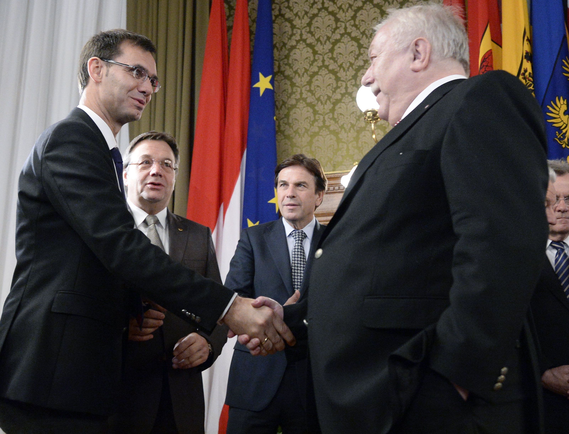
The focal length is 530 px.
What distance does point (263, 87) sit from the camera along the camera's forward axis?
4.65 metres

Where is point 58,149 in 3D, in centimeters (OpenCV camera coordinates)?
(-72, -22, 170)

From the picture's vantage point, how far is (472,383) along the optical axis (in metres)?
1.07

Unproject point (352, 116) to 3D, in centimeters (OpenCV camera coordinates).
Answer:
(61, -91, 482)

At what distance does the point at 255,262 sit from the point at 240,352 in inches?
19.0

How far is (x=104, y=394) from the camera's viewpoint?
1573 mm

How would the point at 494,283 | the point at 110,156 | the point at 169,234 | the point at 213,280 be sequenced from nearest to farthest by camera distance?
1. the point at 494,283
2. the point at 110,156
3. the point at 213,280
4. the point at 169,234

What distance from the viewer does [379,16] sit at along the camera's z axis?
16.0 ft

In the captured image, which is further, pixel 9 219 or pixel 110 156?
pixel 9 219

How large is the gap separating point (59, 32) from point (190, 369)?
3.75 meters

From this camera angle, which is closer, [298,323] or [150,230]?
[298,323]

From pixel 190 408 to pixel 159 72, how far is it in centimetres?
335

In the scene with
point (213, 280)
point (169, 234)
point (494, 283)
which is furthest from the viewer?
point (169, 234)

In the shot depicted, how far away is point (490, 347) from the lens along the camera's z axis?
1.06 metres

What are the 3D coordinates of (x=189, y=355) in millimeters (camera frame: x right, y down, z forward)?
(-414, 603, 2318)

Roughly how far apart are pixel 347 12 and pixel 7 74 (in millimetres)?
3103

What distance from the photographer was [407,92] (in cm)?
161

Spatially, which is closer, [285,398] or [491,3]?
[285,398]

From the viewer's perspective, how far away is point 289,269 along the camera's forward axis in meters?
2.80

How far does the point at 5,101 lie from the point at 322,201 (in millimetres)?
2873

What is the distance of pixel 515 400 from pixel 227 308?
39.2 inches

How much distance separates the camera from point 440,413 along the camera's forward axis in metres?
1.11

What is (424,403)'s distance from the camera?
3.69ft
